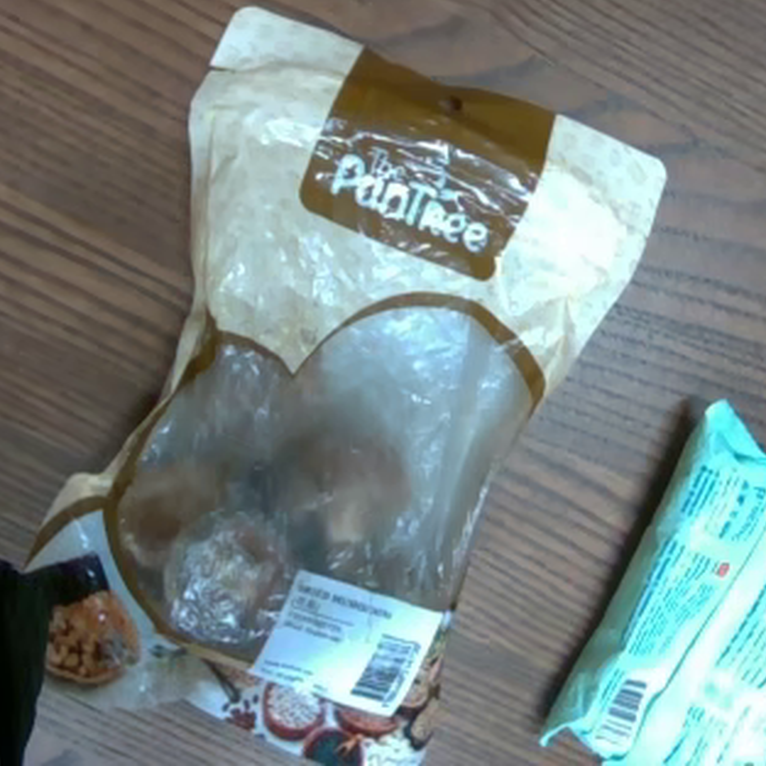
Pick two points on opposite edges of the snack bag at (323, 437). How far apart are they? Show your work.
Physical size ≈ 20.8 cm
Edges: (222, 718), (449, 90)
Size in pixels = √((449 - 222)² + (718 - 90)²) = 668 px
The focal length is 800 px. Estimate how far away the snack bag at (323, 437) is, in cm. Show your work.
Depth = focal length · physical size / size in pixels = 800 · 20.8 / 668 = 24.9 cm
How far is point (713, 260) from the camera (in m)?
0.281
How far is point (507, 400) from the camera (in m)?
0.259
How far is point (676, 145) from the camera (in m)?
0.280
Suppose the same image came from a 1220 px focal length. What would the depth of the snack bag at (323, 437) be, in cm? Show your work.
Depth = focal length · physical size / size in pixels = 1220 · 20.8 / 668 = 38.0 cm
